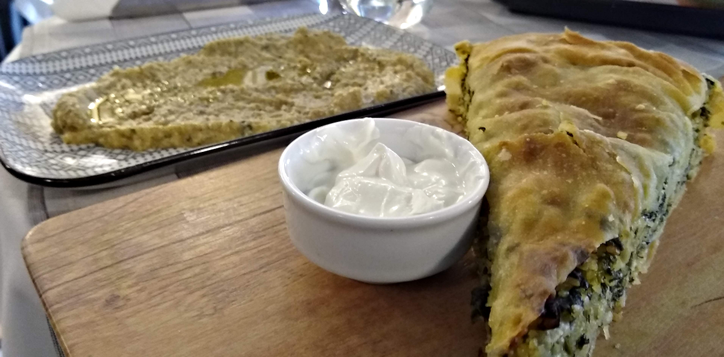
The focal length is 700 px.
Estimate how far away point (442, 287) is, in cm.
24.6
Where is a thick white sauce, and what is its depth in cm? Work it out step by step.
Position in the image: (388, 172)
Edges: (310, 166), (482, 178)
Apparent size = sqrt((482 - 310)**2 + (178 - 166)**2) = 172 px
Actual size ~ 6.0 cm
Depth = focal length * actual size / apparent size = 700 * 6.0 / 172 = 24.4 cm
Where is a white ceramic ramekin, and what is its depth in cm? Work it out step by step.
Position in the image: (379, 234)
Edges: (285, 209), (474, 231)
Apparent size = sqrt((474 - 285)**2 + (231 - 209)**2) = 190 px
Actual size ~ 6.2 cm
Depth = focal length * actual size / apparent size = 700 * 6.2 / 190 = 22.8 cm
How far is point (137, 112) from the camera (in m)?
0.348
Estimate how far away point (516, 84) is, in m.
0.288
